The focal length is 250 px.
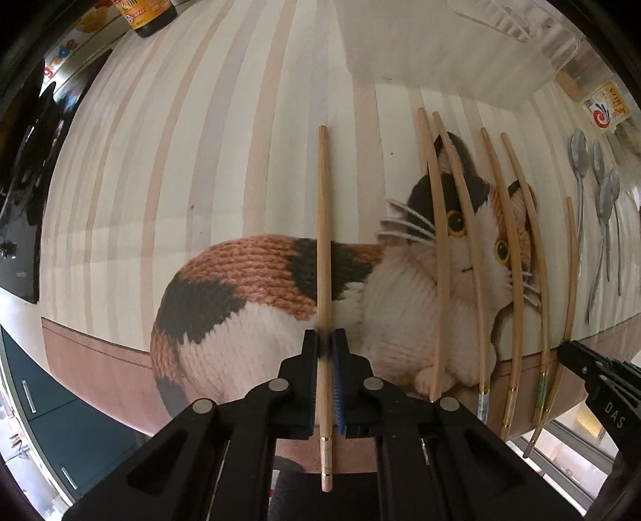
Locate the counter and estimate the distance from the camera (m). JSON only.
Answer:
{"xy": [200, 160], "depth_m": 0.132}

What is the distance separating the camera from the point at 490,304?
0.410 ft

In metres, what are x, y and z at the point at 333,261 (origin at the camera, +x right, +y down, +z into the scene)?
(0.006, -0.005, 0.128)

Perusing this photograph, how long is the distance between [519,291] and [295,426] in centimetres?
15.1

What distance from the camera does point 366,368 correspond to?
0.088 metres

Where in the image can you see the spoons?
(601, 192)

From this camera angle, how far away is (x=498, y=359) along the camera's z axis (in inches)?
4.88

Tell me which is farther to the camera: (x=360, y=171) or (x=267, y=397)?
(x=360, y=171)

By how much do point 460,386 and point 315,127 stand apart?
0.183 m

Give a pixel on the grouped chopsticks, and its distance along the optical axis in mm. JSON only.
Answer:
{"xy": [475, 260], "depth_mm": 124}

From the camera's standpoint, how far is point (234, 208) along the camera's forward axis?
0.130m

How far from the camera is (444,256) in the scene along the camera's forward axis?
0.126 m

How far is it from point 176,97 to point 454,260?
23.4 cm

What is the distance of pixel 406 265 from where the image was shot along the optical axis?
0.417 ft

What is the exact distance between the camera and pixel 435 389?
123 millimetres

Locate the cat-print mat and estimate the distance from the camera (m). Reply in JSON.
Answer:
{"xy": [248, 289], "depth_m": 0.129}

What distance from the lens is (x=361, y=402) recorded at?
0.070 meters

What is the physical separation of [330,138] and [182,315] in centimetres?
13.8

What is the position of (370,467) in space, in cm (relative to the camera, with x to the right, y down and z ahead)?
(3.2, 13.2, 12.5)

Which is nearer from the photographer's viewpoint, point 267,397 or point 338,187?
point 267,397

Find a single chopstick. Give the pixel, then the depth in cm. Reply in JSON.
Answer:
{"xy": [323, 240], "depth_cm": 12.6}

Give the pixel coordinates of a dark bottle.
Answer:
(148, 15)
